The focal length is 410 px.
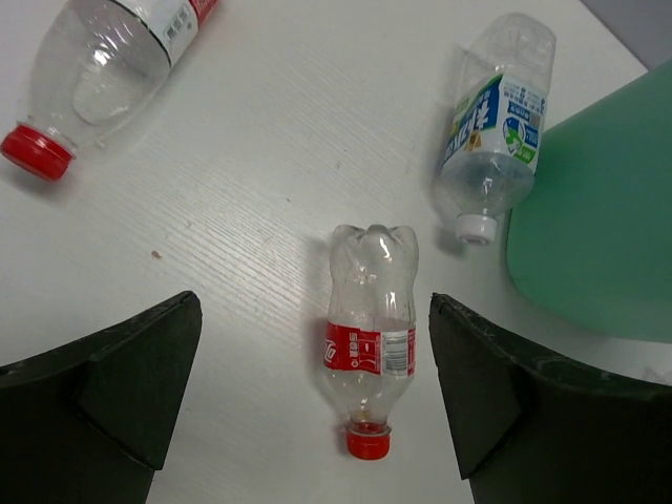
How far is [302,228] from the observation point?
0.313m

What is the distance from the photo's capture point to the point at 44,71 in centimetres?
22.6

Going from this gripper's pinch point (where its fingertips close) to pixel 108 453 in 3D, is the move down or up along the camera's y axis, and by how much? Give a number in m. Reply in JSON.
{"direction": "down", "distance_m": 0.026}

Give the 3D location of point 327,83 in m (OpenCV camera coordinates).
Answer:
(-0.001, -0.142, 0.338)

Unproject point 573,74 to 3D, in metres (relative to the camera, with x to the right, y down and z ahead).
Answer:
(0.267, -0.198, 0.442)

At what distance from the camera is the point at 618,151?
287 millimetres

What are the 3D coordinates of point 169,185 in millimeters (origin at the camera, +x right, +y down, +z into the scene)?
(-110, -49, 284)

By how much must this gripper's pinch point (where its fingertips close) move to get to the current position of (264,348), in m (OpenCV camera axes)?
(-0.040, 0.048, 0.141)

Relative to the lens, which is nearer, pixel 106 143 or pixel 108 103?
pixel 108 103

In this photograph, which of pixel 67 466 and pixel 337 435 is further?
pixel 337 435

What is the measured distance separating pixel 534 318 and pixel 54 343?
14.98 inches

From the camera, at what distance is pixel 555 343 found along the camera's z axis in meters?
0.383

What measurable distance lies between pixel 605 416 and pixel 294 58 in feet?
1.105

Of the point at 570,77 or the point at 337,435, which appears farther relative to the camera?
the point at 570,77

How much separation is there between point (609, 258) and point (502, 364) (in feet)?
0.811

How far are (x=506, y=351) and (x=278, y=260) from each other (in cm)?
22.7

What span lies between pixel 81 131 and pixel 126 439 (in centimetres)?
21.3

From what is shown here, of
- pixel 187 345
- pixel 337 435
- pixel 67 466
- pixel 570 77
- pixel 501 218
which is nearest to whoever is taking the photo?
pixel 67 466

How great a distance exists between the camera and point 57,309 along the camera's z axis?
0.252 m

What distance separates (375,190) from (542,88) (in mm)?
159

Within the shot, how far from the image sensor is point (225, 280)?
11.35 inches

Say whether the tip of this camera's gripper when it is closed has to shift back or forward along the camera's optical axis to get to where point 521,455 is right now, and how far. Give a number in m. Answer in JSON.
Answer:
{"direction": "back", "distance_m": 0.072}

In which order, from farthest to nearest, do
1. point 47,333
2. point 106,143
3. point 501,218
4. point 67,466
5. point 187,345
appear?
point 501,218, point 106,143, point 47,333, point 187,345, point 67,466

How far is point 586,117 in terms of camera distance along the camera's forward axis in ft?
1.109

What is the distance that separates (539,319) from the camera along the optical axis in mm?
380

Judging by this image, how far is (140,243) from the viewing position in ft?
0.895

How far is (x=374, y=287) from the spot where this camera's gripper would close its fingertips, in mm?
121
